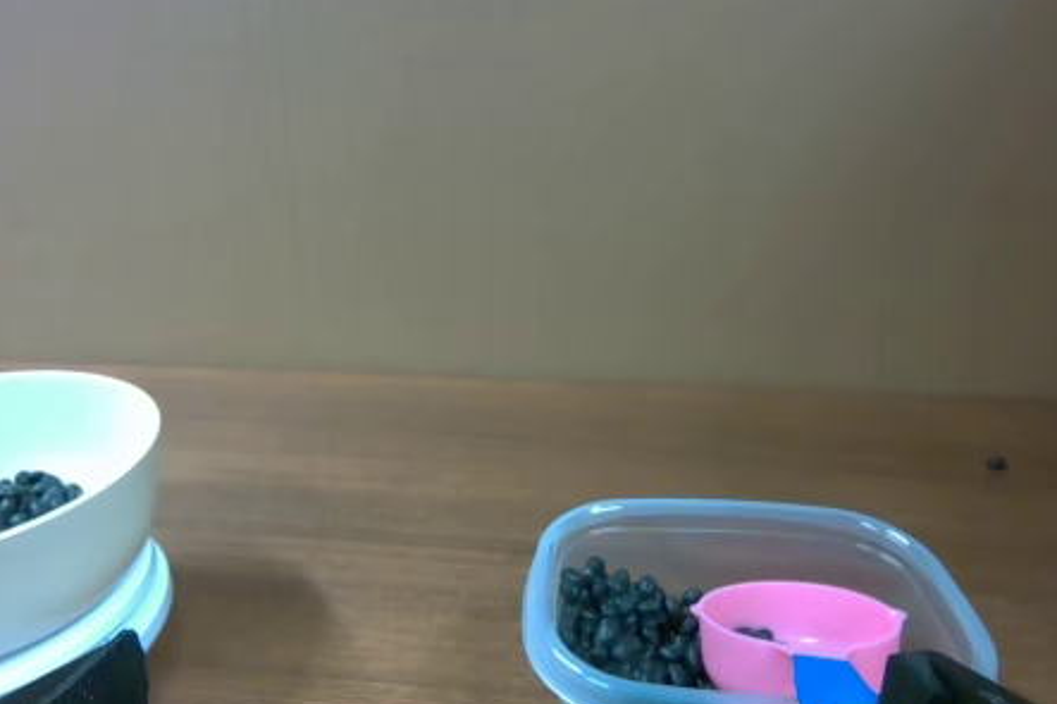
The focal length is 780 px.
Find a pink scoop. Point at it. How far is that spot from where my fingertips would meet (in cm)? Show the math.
Where the fingertips would meet: pixel (522, 685), depth ~ 9.5 cm
Pink scoop: pixel (831, 621), depth ~ 31.5 cm
Forward = object depth - fingertip depth = 31.5 - 9.5 = 22.0 cm
Right of the fingertips ~ 12.6 cm
Down from the fingertips ~ 5.5 cm
Distance = sqrt(forward**2 + right**2 + down**2) = sqrt(22.0**2 + 12.6**2 + 5.5**2) = 25.9 cm
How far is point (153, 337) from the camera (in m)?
0.65
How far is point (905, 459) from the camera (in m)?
0.53
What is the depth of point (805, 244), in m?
0.58
